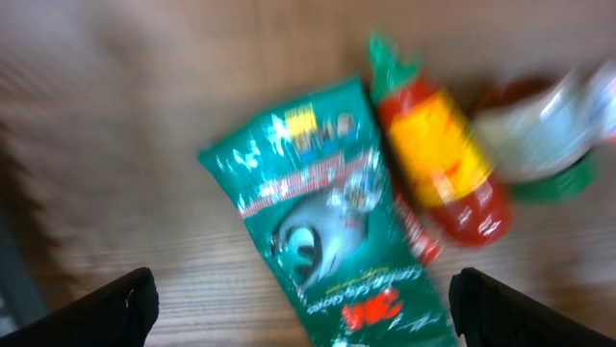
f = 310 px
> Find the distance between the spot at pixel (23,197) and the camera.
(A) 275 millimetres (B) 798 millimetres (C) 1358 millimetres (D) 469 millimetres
A
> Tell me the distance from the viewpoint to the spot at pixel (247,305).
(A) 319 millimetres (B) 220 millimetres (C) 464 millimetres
A
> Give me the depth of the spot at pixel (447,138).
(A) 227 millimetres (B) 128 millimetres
A
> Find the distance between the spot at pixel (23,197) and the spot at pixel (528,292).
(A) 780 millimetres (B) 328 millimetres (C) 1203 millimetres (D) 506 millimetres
D
